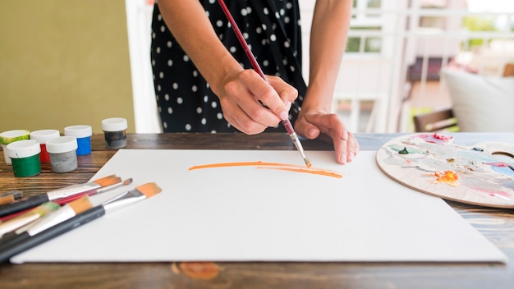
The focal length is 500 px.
real length of the white canvas: 462 mm
estimated width of the grey paint jar at column 62, row 153: 31 mm
gripper opening for the paint jar at column 25, row 158: 33 mm
